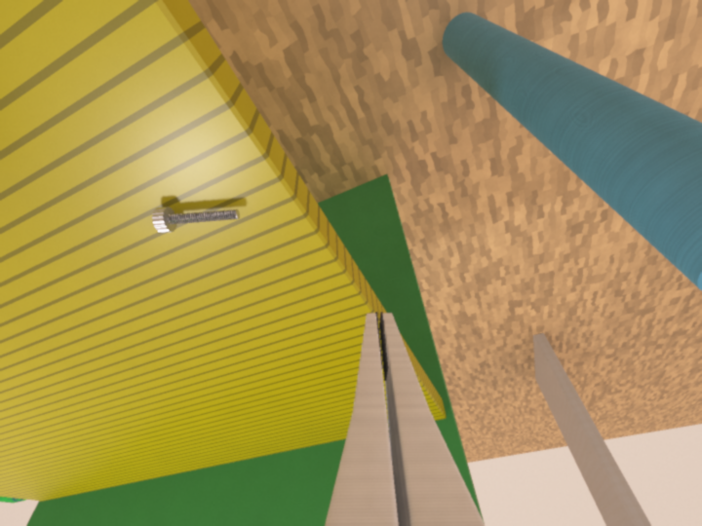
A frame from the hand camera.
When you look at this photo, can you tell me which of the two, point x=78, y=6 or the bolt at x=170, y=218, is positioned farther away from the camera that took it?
The bolt at x=170, y=218 is more distant.

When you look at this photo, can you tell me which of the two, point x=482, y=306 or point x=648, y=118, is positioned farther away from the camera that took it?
Point x=482, y=306 is more distant.

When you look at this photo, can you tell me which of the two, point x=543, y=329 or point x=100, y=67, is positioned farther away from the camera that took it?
Point x=543, y=329 is more distant.

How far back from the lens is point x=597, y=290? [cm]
It's about 144.3 cm away.

